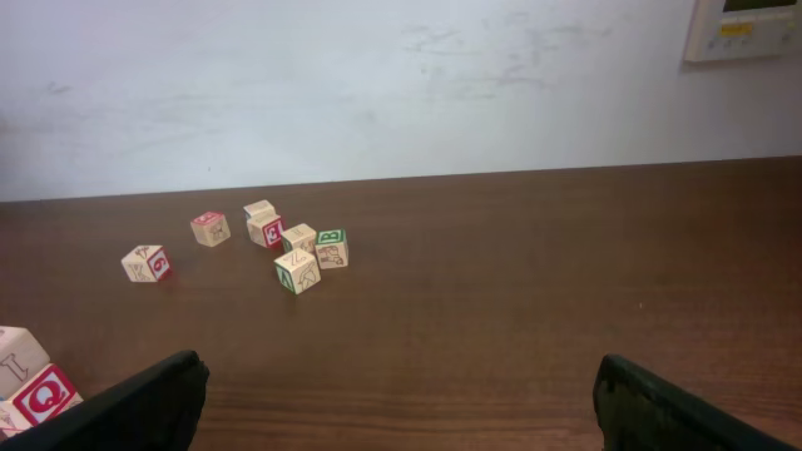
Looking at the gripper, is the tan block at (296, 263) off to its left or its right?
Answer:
Left.
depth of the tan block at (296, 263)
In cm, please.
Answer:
About 39.3 centimetres.
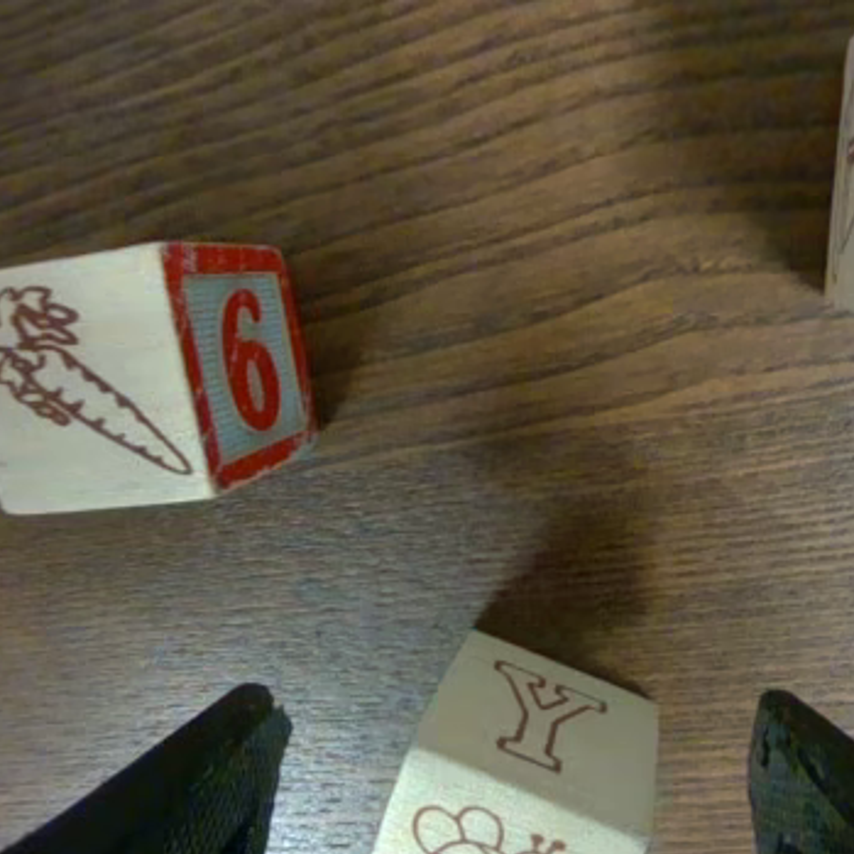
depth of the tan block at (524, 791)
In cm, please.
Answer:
About 9.3 centimetres.
